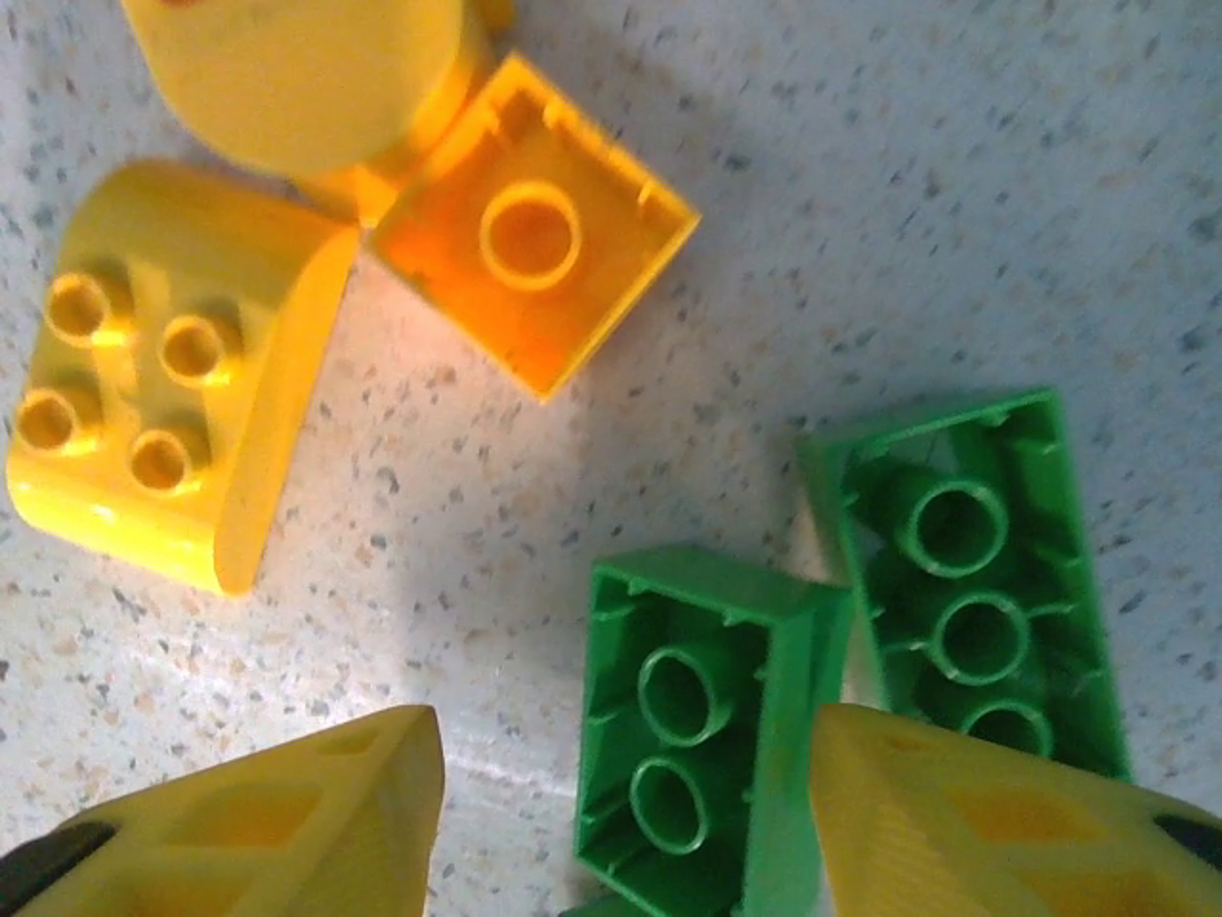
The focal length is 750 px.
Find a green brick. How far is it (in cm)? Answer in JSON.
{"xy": [948, 516], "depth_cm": 10.6}
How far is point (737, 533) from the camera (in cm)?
12.3
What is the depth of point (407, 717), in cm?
8.5
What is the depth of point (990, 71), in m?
0.11
